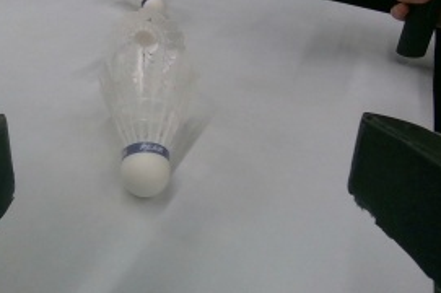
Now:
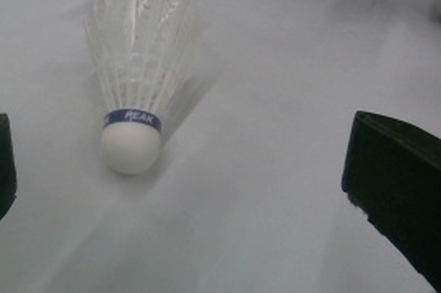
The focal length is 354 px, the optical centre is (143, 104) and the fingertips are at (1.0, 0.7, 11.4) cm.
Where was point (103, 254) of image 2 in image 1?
[127, 263]
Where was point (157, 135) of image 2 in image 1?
[167, 163]
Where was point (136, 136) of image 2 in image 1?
[150, 163]
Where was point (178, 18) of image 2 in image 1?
[176, 69]
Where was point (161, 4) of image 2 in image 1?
[163, 58]
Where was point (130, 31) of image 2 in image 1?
[139, 81]
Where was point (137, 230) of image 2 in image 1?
[155, 242]
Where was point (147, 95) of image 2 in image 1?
[156, 131]
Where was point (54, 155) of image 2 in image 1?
[80, 186]
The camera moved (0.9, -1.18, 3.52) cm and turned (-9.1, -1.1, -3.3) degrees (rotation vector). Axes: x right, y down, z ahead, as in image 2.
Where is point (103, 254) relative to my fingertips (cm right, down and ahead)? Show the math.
Match in image 1: (127, 263)
Lens distortion: small
Corrected for the turn = (127, 263) rotated by (9.1, 1.1, 3.3) degrees = (127, 198)
Parallax in y = 198 - 254 = -56 px
Pixels from centre = 198 - 104 = 94 px
Depth = (focal length * move down - pixels from centre * move ahead) / parallax = (354 * (-1.18) - 94 * 3.52) / (-56) = (-417.72 - 330.88) / (-56) = -748.6 / (-56) = 13.4 cm
Right of the camera = (x - centre x) * depth / focal length = (103 - 143) * 13.4 / 354 = -1.5 cm
Down from the camera = (y - centre y) * depth / focal length = (254 - 104) * 13.4 / 354 = 5.7 cm
Offset = (right, down, depth) - fingertips = (-1.5, 5.7, 13.4) - (1.0, 0.7, 11.4) = (-2.5, 5.0, 2.0) cm
Would closing now pinch that exact spot? no
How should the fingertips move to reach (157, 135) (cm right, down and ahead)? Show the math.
Match in image 1: (167, 163)
Lens distortion: small
Corrected for the turn = (167, 163) rotated by (9.1, 1.1, 3.3) degrees = (172, 108)
Parallax in y = 108 - 135 = -27 px
Pixels from centre = 108 - 104 = 4 px
Depth = (focal length * move down - pixels from centre * move ahead) / parallax = (354 * (-1.18) - 4 * 3.52) / (-27) = (-417.72 - 14.08) / (-27) = -431.8 / (-27) = 16.0 cm
Right of the camera = (x - centre x) * depth / focal length = (157 - 143) * 16.0 / 354 = 0.6 cm
Down from the camera = (y - centre y) * depth / focal length = (135 - 104) * 16.0 / 354 = 1.4 cm
Offset = (right, down, depth) - fingertips = (0.6, 1.4, 16.0) - (1.0, 0.7, 11.4) = (-0.4, 0.7, 4.6) cm
Would closing now pinch that exact spot? no
